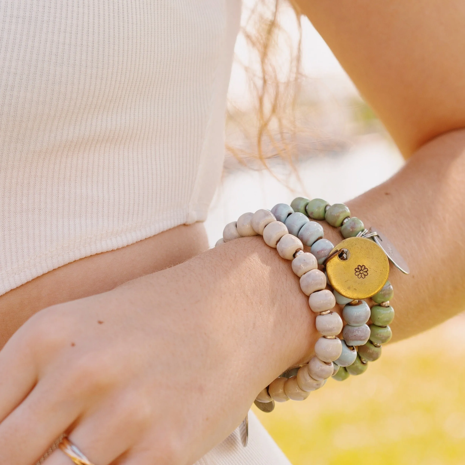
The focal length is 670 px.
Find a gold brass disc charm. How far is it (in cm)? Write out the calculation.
Pixel: (357, 268)
Opposite edges: (333, 287), (382, 249)
Size in pixels = √((382 − 333)² + (287 − 249)²) = 62 px
True size ≈ 2.3 cm
Depth = focal length × true size ÷ size in pixels = 670 × 2.3 ÷ 62 = 24.9 cm
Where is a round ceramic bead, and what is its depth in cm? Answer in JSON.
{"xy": [329, 324], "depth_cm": 24.3}
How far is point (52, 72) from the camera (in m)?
0.239
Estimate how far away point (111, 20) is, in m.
0.249
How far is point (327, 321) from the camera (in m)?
0.243
